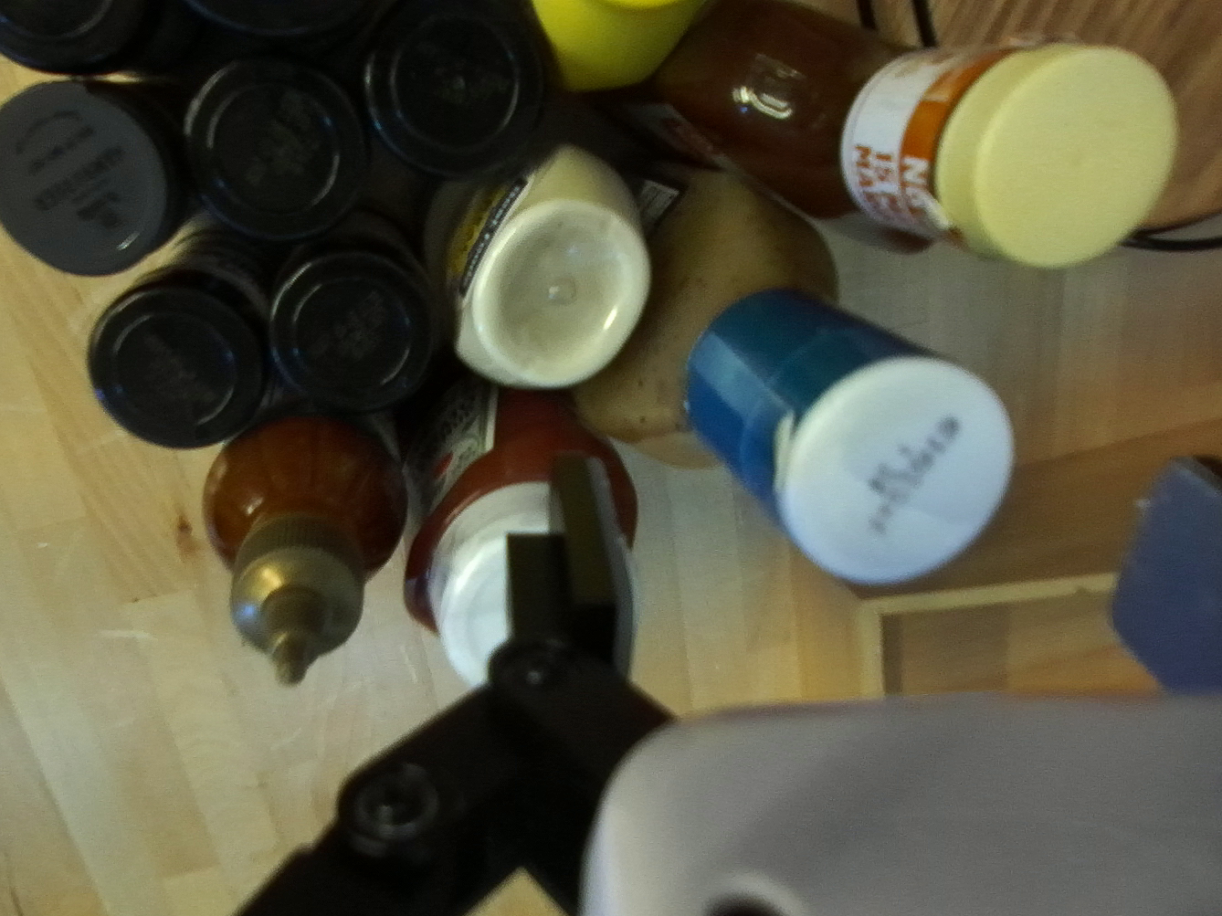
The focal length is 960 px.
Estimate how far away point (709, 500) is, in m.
0.400
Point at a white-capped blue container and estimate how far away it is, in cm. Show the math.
Location: (857, 429)
Opposite edges: (689, 369), (991, 516)
Span in the image = sqrt((991 - 689)^2 + (516 - 369)^2) = 336 px
Physical span ≈ 6.1 cm
Depth = focal length * physical span / span in the image = 960 * 6.1 / 336 = 17.4 cm
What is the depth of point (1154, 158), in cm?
15.7
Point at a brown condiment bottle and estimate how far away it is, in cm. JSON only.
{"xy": [302, 494], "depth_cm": 24.3}
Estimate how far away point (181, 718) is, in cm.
40.8
